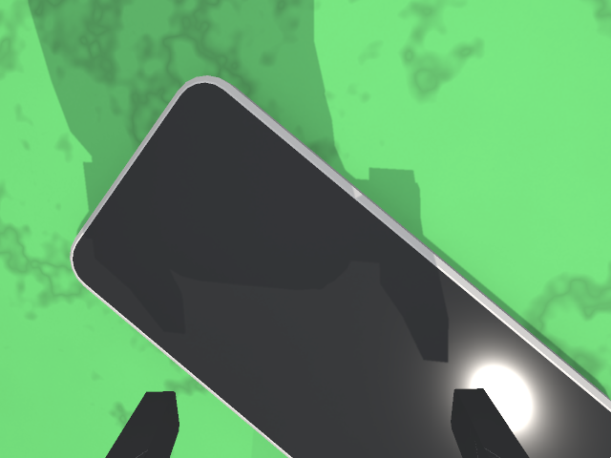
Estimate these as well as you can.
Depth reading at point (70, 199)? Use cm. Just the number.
13.9
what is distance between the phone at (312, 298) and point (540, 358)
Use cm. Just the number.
6.0
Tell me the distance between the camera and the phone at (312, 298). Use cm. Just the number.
12.4
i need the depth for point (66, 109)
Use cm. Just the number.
13.4
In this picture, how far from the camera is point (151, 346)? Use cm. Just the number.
14.3
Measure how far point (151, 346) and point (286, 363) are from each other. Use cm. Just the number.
4.5
